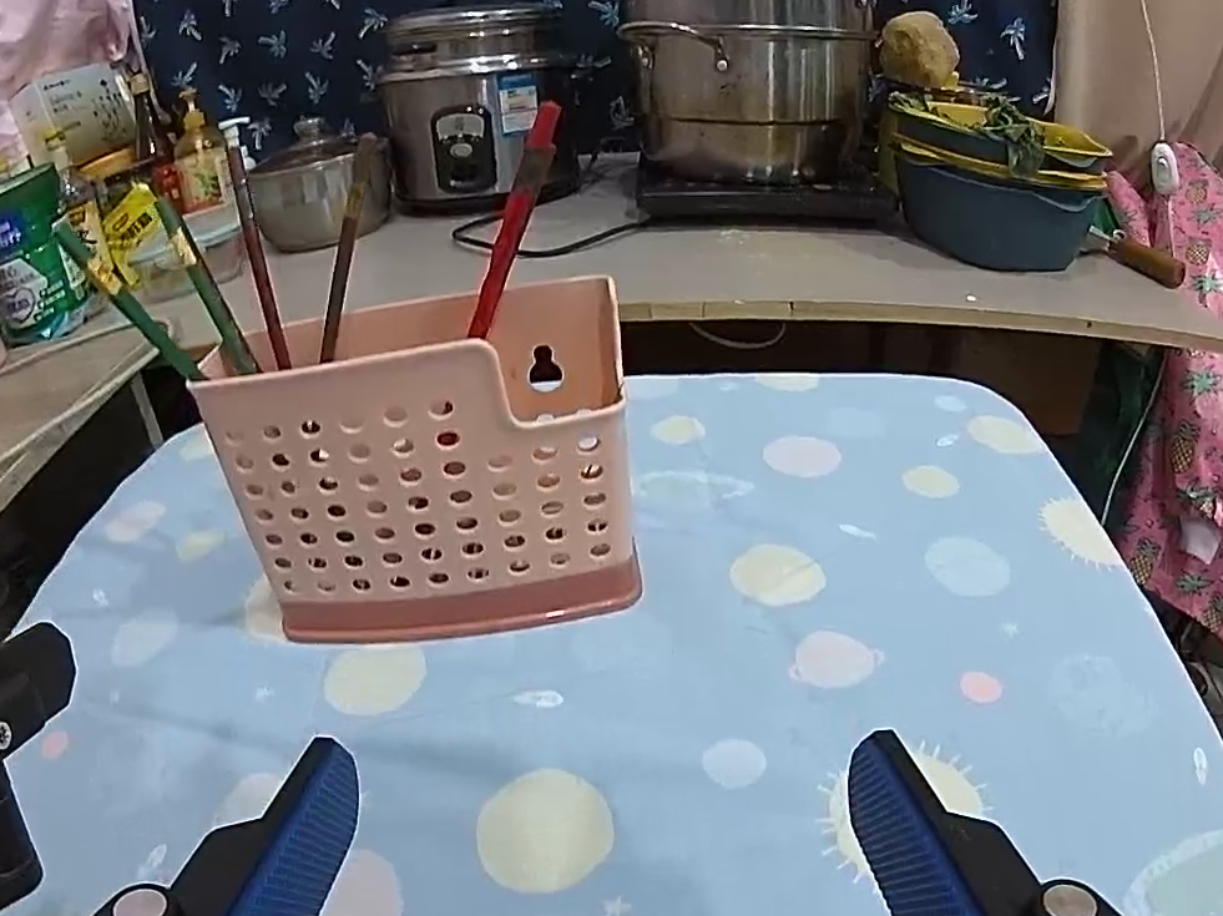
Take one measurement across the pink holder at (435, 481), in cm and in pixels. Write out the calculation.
Physical size ≈ 15.9 cm
Opposite edges: (398, 304), (444, 635)
Size in pixels = sqrt((444 - 398)^2 + (635 - 304)^2) = 334 px
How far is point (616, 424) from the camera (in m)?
0.32
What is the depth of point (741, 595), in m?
0.38
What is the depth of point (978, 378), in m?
0.73
